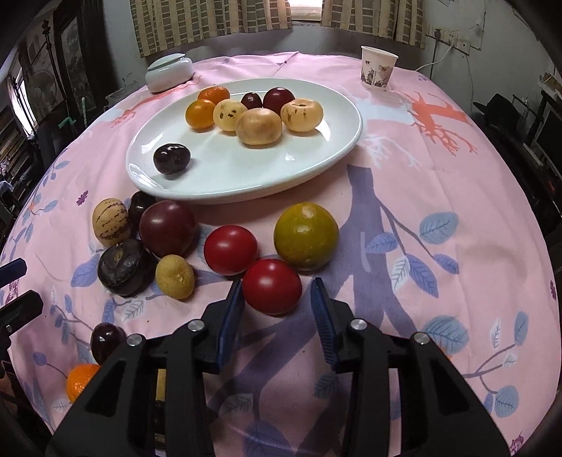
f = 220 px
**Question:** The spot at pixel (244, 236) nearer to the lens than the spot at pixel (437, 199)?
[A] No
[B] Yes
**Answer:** B

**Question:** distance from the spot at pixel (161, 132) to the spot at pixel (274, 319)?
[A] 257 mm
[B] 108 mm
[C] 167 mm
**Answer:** A

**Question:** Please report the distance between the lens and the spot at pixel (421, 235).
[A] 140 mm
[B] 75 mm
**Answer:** A

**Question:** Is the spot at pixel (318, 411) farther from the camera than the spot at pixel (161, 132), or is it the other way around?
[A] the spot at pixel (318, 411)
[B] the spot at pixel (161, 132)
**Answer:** B

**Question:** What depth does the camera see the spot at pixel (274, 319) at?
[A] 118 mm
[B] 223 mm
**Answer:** A

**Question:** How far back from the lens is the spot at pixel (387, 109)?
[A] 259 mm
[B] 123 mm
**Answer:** A

